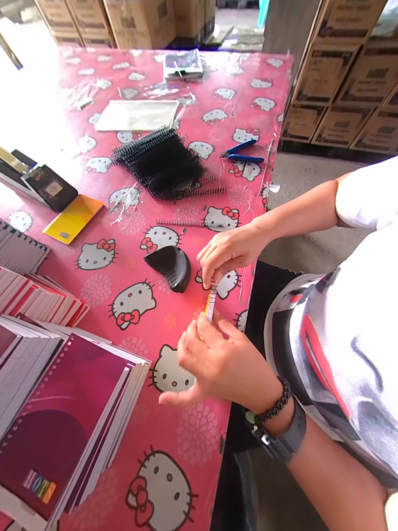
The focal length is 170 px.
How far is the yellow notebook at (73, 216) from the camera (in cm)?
41.5
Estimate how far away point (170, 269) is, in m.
0.327
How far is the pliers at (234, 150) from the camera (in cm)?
48.0
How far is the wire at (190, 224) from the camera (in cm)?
39.5
